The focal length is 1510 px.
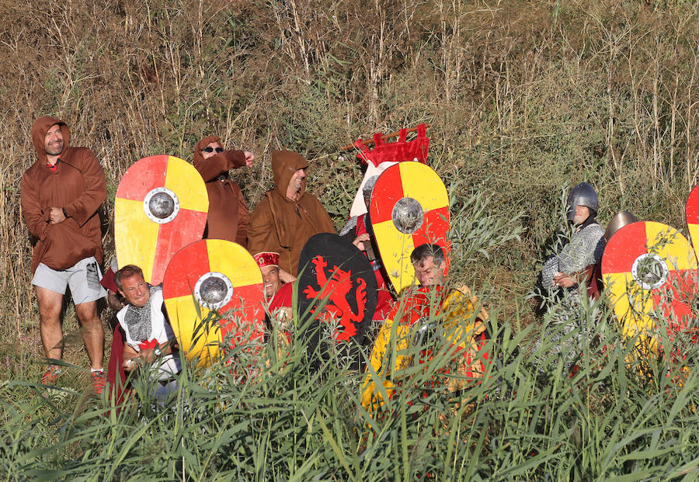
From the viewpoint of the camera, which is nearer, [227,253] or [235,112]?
[227,253]

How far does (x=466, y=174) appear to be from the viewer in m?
11.5

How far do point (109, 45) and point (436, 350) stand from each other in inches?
270

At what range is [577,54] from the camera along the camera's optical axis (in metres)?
14.2

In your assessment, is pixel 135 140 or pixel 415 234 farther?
pixel 135 140

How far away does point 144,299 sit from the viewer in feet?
26.2

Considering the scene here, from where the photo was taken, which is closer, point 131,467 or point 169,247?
point 131,467

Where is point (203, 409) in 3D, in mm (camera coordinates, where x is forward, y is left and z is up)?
(5531, 535, -616)

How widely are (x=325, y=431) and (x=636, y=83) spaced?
29.6 ft

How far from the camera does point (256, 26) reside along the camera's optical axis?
545 inches

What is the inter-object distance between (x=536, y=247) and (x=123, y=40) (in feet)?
12.2

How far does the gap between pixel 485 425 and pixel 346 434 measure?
591mm

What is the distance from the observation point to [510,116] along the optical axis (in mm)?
11914

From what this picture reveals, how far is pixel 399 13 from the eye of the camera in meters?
13.6

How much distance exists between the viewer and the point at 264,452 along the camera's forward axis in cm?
529

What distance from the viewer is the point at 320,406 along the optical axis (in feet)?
18.2

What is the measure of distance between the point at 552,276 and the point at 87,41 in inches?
187

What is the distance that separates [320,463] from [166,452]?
530mm

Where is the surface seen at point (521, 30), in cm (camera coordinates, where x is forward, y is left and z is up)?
(1469, -167, 204)

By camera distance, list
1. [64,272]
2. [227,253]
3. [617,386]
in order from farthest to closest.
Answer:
[64,272]
[227,253]
[617,386]

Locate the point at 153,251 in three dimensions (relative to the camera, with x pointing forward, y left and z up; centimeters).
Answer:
(873, 113, -6)

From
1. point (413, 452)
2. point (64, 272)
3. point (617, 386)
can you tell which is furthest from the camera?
point (64, 272)

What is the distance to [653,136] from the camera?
13.1 m
